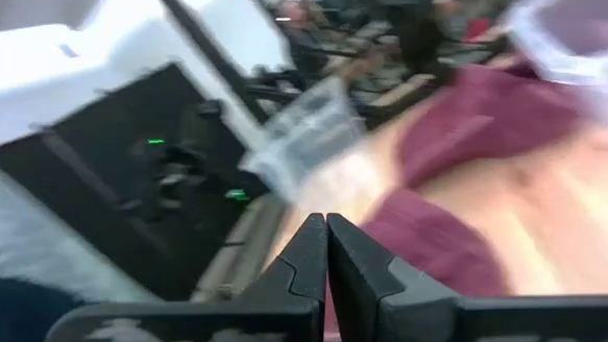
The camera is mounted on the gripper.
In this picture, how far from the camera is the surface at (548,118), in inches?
13.1 in

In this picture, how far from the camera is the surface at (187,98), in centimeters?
306.3 cm

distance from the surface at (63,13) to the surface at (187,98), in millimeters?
1299 mm

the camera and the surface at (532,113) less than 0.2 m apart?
no

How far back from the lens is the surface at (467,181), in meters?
0.398 m

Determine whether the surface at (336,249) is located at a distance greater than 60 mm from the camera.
yes

